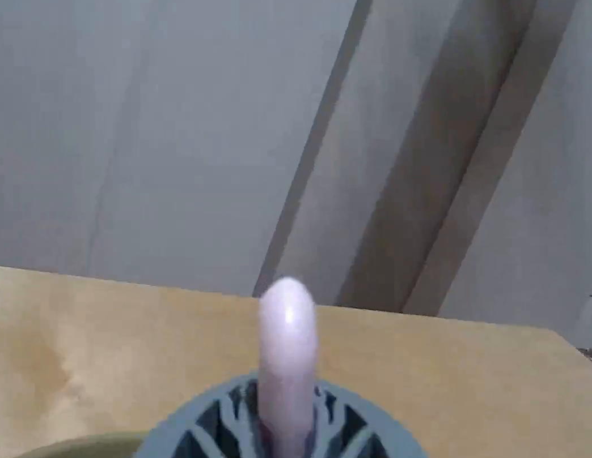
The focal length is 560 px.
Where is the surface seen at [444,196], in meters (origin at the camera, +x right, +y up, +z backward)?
(0.651, 0.141, -2.384)

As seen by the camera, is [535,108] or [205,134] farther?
[535,108]

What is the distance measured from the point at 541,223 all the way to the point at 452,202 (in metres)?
0.415

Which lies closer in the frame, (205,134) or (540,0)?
(205,134)

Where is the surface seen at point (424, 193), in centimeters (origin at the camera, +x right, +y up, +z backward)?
(55.2, 14.8, -233.6)

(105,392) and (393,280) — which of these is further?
(393,280)

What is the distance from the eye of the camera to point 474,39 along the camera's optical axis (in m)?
2.107

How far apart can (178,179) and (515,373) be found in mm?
1306

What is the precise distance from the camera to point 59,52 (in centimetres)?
156.0

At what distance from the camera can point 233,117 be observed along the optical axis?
171.3 centimetres

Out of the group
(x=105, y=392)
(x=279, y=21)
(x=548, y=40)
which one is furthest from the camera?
(x=548, y=40)

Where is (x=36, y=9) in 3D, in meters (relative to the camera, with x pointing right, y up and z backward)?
(-0.737, 0.622, -1.490)

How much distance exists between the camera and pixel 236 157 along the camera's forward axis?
1778 mm

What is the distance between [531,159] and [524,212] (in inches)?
9.48

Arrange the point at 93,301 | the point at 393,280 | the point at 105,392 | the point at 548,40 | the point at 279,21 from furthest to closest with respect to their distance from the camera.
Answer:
the point at 393,280, the point at 548,40, the point at 279,21, the point at 93,301, the point at 105,392

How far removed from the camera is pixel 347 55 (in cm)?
194.0

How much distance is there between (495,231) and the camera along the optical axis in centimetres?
232.4

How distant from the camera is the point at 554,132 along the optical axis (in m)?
2.207

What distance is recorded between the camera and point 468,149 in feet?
7.645

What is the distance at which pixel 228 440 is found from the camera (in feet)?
0.329

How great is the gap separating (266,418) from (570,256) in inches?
110.01

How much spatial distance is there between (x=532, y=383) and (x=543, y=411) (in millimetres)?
58

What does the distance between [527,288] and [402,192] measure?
81.8 cm
